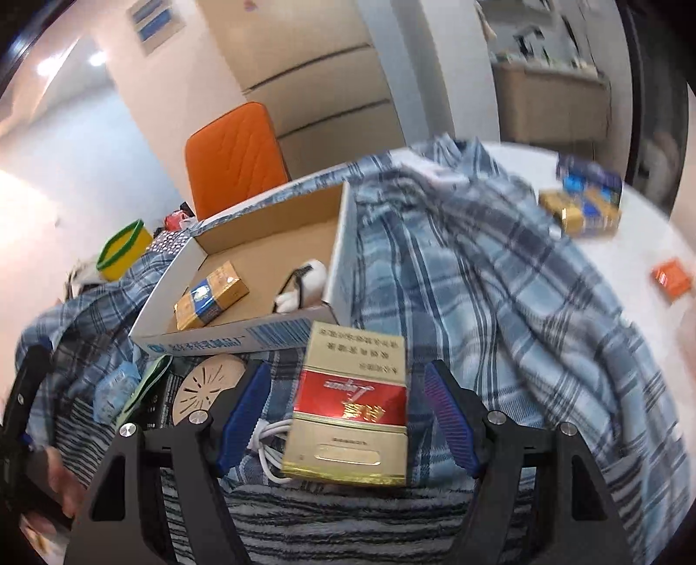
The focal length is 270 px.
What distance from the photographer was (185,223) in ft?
7.44

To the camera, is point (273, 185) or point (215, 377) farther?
point (273, 185)

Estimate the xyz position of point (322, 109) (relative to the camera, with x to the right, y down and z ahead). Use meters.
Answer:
(-0.096, -0.687, 0.826)

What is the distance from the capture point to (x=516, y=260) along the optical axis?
0.16m

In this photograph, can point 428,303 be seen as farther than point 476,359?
Yes

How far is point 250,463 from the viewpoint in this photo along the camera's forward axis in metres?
0.14

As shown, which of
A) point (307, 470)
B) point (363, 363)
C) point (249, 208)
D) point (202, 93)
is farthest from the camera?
point (202, 93)

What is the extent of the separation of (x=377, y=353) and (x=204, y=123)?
1.72m

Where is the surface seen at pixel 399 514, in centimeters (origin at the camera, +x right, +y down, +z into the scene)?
(2.4, 10.2, 8.9)

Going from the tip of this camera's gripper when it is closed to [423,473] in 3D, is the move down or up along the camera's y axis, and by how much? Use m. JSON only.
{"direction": "down", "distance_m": 0.054}

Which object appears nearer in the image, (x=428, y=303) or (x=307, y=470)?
(x=307, y=470)

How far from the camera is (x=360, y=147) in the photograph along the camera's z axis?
951mm

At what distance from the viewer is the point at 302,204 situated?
0.983 ft

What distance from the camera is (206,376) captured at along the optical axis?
18.9cm

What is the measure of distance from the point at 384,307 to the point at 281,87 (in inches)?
38.82

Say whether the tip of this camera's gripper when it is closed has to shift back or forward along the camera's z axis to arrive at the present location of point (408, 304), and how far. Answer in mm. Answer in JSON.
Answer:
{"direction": "forward", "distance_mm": 53}

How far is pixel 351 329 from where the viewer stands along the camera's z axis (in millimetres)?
152

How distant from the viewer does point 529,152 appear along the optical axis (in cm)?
29.0

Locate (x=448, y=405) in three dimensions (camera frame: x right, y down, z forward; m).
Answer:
(0.035, 0.039, 0.083)

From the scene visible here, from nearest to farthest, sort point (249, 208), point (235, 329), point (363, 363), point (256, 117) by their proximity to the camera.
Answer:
point (363, 363)
point (235, 329)
point (249, 208)
point (256, 117)

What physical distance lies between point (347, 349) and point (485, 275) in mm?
111

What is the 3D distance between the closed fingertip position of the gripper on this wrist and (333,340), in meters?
0.02

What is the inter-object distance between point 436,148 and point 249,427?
1.295ft

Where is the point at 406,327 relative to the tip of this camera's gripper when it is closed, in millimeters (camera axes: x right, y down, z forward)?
(38, -14, 46)

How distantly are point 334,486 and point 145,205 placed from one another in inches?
132.16

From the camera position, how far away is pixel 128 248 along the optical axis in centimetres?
37.2

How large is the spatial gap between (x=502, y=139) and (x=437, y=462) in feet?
4.91
